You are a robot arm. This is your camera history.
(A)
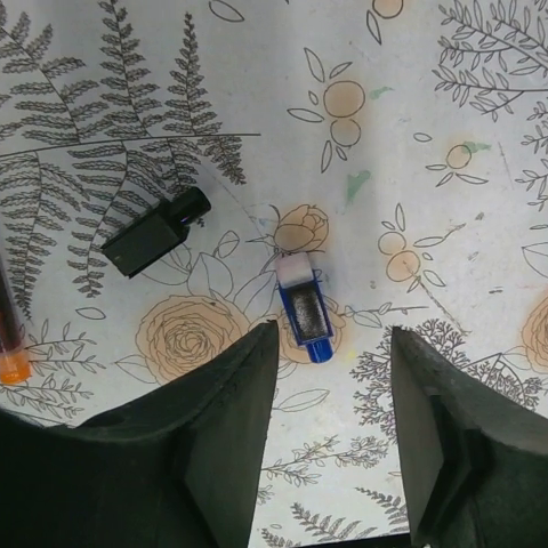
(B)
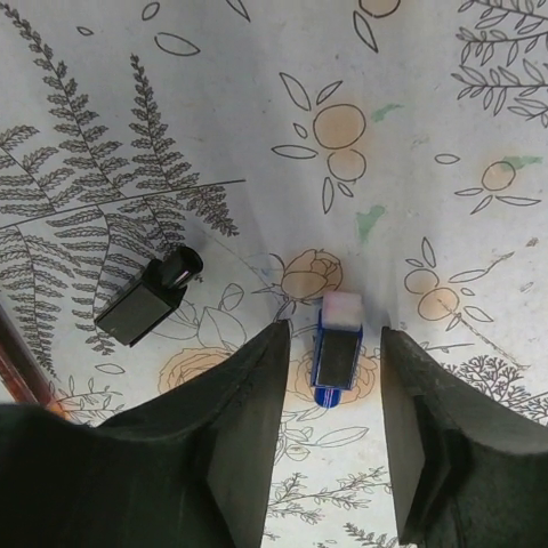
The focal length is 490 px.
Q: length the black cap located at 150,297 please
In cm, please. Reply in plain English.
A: About 3.5 cm, I think.
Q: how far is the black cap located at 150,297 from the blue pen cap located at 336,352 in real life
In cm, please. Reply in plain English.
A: It's about 5.5 cm.
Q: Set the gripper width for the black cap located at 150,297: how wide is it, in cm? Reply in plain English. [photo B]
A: Approximately 1.4 cm.
